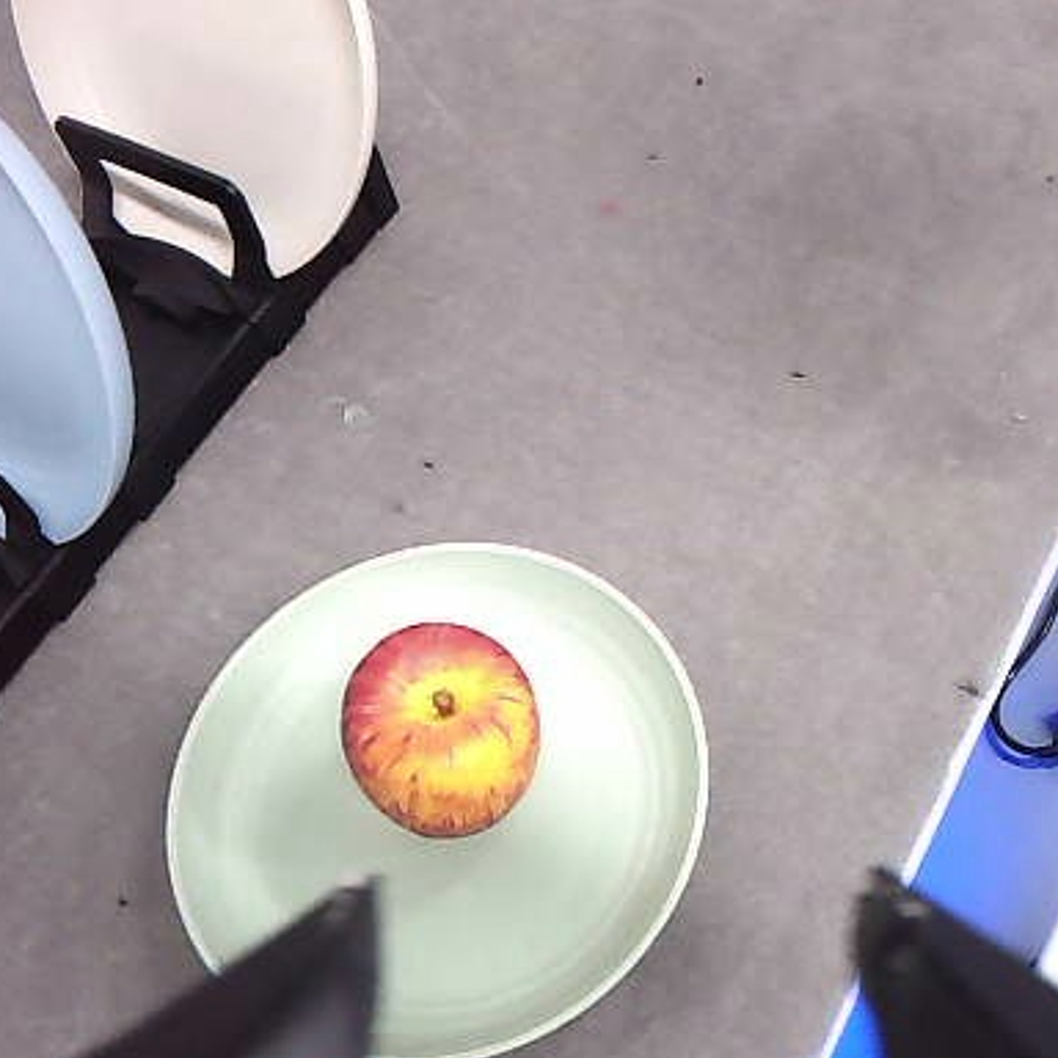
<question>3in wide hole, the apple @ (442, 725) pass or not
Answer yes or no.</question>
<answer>yes</answer>
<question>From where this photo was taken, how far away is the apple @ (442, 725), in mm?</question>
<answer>about 408mm</answer>
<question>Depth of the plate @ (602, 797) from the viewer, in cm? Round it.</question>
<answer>about 47cm</answer>
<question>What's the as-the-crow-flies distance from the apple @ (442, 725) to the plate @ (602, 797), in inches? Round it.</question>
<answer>about 3in</answer>
